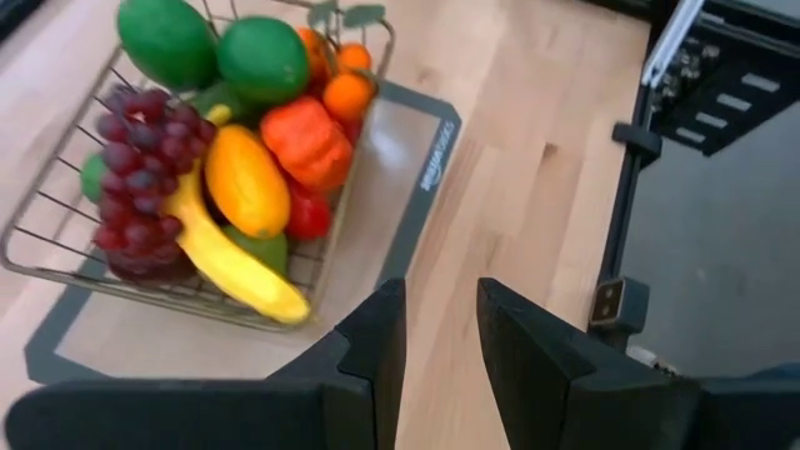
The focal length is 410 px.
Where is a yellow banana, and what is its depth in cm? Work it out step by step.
Location: (238, 273)
Edge pixels: (179, 188), (279, 321)
Size in the image = sqrt((279 - 179)**2 + (321 - 188)**2) = 166 px
Physical size ~ 12.4 cm
Distance from the camera = focal length * physical size / size in the image = 410 * 12.4 / 166 = 30.6 cm
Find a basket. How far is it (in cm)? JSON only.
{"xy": [193, 301], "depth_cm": 37.5}
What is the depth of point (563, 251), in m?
0.428
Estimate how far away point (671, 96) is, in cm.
64.6
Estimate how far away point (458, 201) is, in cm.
43.9
